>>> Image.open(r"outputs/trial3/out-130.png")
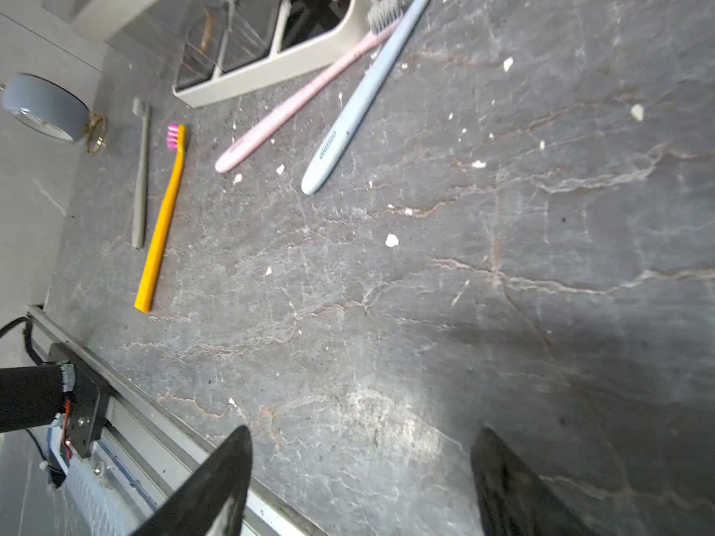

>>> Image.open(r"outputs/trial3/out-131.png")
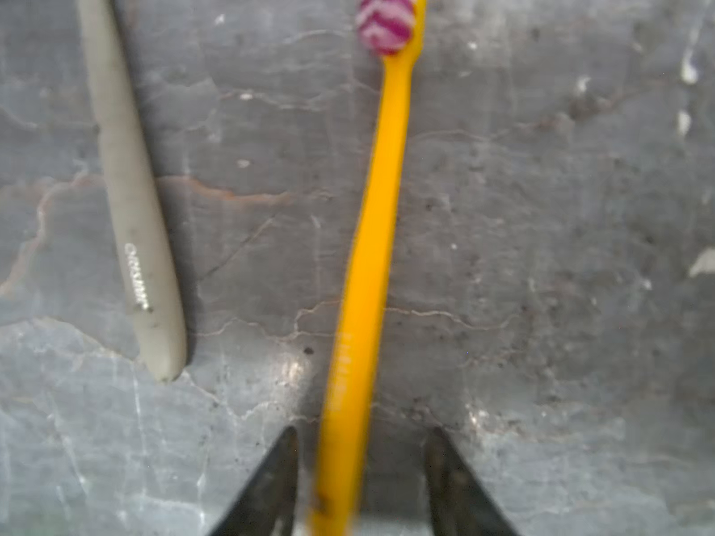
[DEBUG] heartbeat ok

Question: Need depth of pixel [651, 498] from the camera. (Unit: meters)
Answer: Around 0.090 metres

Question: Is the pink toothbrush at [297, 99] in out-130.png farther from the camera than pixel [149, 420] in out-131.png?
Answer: Yes

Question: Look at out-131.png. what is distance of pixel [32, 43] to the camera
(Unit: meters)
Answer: Around 0.095 metres

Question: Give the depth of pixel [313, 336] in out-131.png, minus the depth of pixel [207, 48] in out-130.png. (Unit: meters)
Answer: -0.184 metres

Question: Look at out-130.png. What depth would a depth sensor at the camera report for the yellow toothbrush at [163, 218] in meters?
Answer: Around 0.303 metres

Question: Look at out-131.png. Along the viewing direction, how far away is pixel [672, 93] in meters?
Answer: Around 0.080 metres

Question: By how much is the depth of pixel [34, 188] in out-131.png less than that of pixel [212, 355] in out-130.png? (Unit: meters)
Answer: 0.137 metres

